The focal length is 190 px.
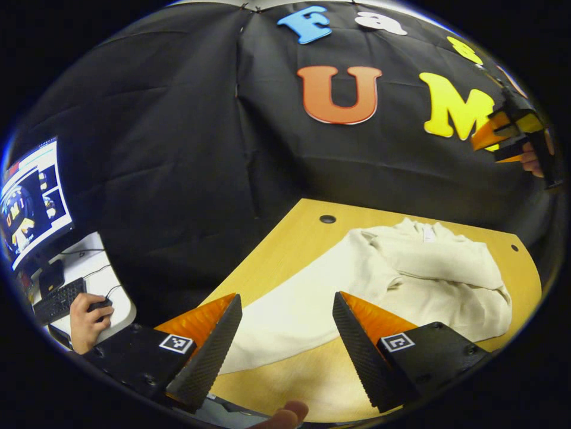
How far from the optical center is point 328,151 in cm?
62.9

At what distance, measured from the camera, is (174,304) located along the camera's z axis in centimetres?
80.0

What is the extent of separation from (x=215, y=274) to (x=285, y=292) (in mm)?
705

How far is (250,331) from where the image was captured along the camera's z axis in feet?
0.787

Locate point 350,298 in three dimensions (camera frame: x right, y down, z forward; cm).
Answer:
(4.8, 7.2, 12.4)

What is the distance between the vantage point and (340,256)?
407mm

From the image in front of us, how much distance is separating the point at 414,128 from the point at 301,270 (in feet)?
1.995

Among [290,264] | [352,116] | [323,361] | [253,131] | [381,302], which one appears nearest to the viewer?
[323,361]

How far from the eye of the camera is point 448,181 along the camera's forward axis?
0.482 m

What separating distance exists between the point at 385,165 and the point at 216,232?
76.3 centimetres

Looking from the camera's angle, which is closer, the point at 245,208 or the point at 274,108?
the point at 274,108

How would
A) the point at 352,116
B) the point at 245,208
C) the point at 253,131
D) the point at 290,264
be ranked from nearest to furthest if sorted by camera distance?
the point at 290,264, the point at 352,116, the point at 253,131, the point at 245,208

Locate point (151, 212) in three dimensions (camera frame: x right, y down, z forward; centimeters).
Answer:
(-54.9, -1.4, 63.7)

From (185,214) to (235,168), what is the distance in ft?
1.008

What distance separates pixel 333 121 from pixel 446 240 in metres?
0.581

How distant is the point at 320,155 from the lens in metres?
0.646

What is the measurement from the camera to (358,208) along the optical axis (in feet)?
2.177

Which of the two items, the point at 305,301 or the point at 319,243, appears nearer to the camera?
the point at 305,301

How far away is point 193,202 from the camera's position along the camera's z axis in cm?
72.8

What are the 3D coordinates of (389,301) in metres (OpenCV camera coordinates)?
(0.182, 0.172, 0.266)

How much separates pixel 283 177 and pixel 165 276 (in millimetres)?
764

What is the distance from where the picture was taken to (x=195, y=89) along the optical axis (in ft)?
1.764
